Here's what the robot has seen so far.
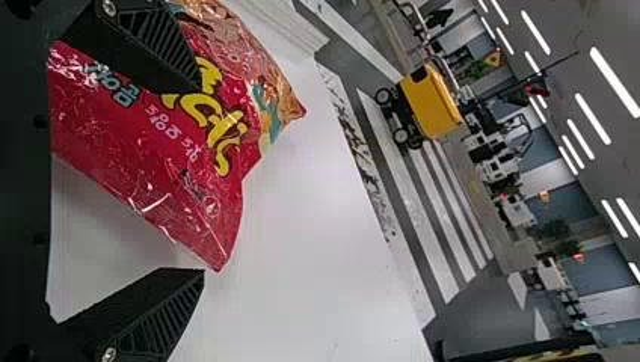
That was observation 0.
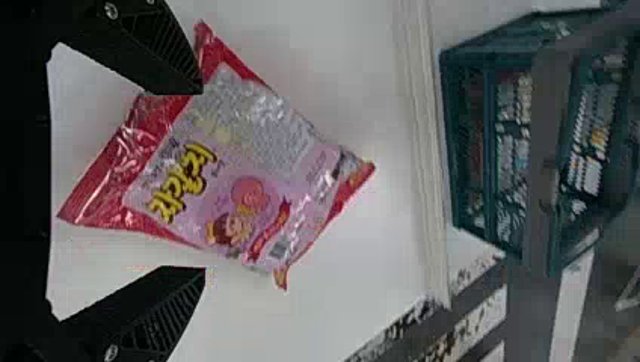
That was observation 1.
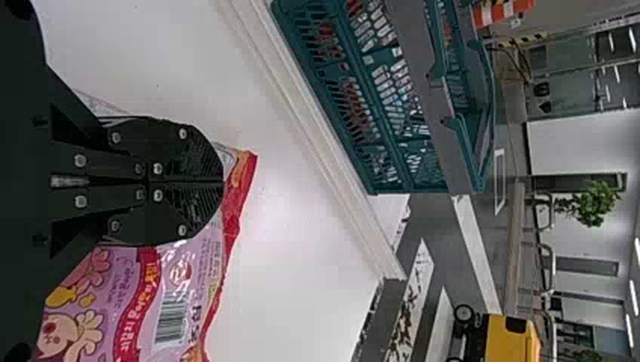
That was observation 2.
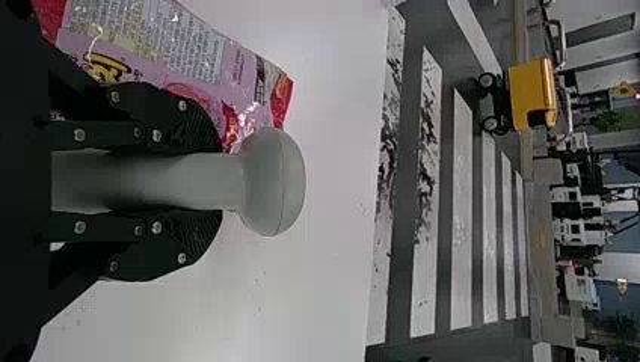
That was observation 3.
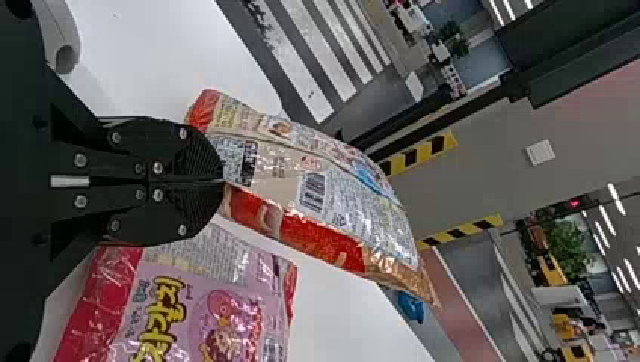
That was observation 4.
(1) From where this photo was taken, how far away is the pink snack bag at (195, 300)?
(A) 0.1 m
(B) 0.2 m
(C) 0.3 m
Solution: C
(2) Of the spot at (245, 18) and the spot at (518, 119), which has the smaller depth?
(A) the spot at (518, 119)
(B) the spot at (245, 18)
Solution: A
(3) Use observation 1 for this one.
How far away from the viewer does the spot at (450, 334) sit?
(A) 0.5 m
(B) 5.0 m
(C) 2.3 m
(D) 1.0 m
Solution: C
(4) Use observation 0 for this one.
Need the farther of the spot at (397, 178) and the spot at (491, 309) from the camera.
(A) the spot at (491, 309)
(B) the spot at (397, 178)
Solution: A
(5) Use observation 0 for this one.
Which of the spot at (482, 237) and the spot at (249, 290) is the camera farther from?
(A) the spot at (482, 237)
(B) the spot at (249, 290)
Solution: A
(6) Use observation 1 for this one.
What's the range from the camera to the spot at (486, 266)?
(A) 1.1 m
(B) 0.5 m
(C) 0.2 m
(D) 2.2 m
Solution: D
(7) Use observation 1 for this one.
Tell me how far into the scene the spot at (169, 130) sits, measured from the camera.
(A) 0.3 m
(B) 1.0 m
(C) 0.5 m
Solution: A
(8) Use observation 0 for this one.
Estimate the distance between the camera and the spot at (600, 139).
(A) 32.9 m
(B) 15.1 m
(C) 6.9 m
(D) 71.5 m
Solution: C
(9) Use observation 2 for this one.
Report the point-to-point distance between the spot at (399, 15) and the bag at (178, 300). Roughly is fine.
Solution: 0.3 m
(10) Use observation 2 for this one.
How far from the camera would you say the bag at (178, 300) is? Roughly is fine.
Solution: 0.2 m
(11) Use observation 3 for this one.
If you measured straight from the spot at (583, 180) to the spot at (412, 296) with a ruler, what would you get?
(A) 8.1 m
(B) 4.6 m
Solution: A
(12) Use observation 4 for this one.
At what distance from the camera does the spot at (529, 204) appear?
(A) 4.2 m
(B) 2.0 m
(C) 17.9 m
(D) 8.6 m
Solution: B
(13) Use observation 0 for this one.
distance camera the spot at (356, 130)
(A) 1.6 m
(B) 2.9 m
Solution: B
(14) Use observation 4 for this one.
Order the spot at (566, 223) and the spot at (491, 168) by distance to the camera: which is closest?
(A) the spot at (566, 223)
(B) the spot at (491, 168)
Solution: B
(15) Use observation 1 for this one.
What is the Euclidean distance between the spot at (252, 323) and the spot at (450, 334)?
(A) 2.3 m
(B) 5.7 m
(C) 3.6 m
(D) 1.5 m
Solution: A
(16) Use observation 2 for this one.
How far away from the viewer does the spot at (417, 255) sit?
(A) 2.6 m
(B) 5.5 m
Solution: A
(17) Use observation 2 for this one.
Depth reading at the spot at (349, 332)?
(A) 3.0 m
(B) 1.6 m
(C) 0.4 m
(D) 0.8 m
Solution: C
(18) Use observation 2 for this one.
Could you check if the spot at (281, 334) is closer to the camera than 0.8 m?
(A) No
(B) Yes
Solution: B
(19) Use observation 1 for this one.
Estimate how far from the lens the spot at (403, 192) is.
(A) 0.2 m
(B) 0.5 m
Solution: B
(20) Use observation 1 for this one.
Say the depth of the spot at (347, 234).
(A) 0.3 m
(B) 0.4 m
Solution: B
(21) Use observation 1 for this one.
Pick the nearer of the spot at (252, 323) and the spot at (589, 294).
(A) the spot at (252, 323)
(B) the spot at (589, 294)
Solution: A
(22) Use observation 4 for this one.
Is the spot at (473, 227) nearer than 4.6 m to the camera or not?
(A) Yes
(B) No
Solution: A
